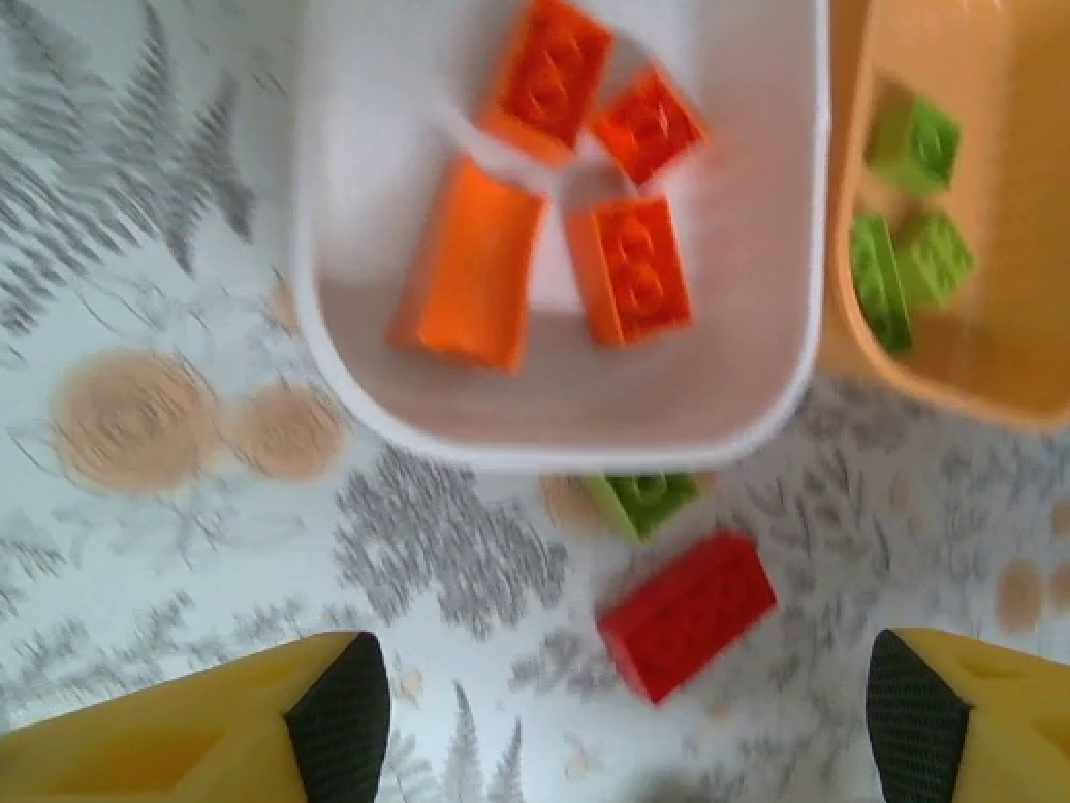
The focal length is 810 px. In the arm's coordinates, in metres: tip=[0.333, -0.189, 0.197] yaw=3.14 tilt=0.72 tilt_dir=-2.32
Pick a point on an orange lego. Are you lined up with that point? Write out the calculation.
Orange lego: pixel (461, 310)
Spot straight below the gripper: (328, 513)
Error right in the picture: about 0.033 m
Error up in the picture: about 0.062 m
Picture right, in the arm's axes = (cos(yaw), sin(yaw)) = (cos(3.14), sin(3.14)) = (-1.000, 0.002)
Picture up, in the arm's axes = (-sin(yaw), cos(yaw)) = (-0.002, -1.000)
Move = error right * picture right + error up * picture up = 0.033 * (-1.000, 0.002) + 0.062 * (-0.002, -1.000) = (-0.033, -0.062) m
New position = tip + move = (0.333, -0.189) + (-0.033, -0.062) = (0.300, -0.251) m
Distance to move = sqrt((-0.033)^2 + (-0.062)^2) = 0.070 m
Lined up (within 0.02 m)? 0.070 >= 0.02, so no
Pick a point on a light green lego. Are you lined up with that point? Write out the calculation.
Light green lego: pixel (932, 257)
Spot straight below the gripper: (328, 513)
Error right in the picture: about 0.250 m
Error up in the picture: about 0.096 m
Picture right, in the arm's axes = (cos(yaw), sin(yaw)) = (cos(3.14), sin(3.14)) = (-1.000, 0.002)
Picture up, in the arm's axes = (-sin(yaw), cos(yaw)) = (-0.002, -1.000)
Move = error right * picture right + error up * picture up = 0.250 * (-1.000, 0.002) + 0.096 * (-0.002, -1.000) = (-0.250, -0.096) m
New position = tip + move = (0.333, -0.189) + (-0.250, -0.096) = (0.083, -0.285) m
Distance to move = sqrt((-0.250)^2 + (-0.096)^2) = 0.268 m
Lined up (within 0.02 m)? 0.268 >= 0.02, so no
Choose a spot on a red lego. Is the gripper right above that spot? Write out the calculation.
Red lego: pixel (662, 634)
Spot straight below the gripper: (328, 513)
Error right in the picture: about 0.111 m
Error up in the picture: about -0.049 m
Picture right, in the arm's axes = (cos(yaw), sin(yaw)) = (cos(3.14), sin(3.14)) = (-1.000, 0.002)
Picture up, in the arm's axes = (-sin(yaw), cos(yaw)) = (-0.002, -1.000)
Move = error right * picture right + error up * picture up = 0.111 * (-1.000, 0.002) + (-0.049) * (-0.002, -1.000) = (-0.111, 0.049) m
New position = tip + move = (0.333, -0.189) + (-0.111, 0.049) = (0.222, -0.140) m
Distance to move = sqrt((-0.111)^2 + 0.049^2) = 0.121 m
Lined up (within 0.02 m)? 0.121 >= 0.02, so no
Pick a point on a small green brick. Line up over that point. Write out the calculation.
Small green brick: pixel (916, 139)
Spot straight below the gripper: (328, 513)
Error right in the picture: about 0.239 m
Error up in the picture: about 0.146 m
Picture right, in the arm's axes = (cos(yaw), sin(yaw)) = (cos(3.14), sin(3.14)) = (-1.000, 0.002)
Picture up, in the arm's axes = (-sin(yaw), cos(yaw)) = (-0.002, -1.000)
Move = error right * picture right + error up * picture up = 0.239 * (-1.000, 0.002) + 0.146 * (-0.002, -1.000) = (-0.239, -0.146) m
New position = tip + move = (0.333, -0.189) + (-0.239, -0.146) = (0.094, -0.335) m
Distance to move = sqrt((-0.239)^2 + (-0.146)^2) = 0.280 m
Lined up before moving (within 0.02 m)? 0.280 >= 0.02, so no
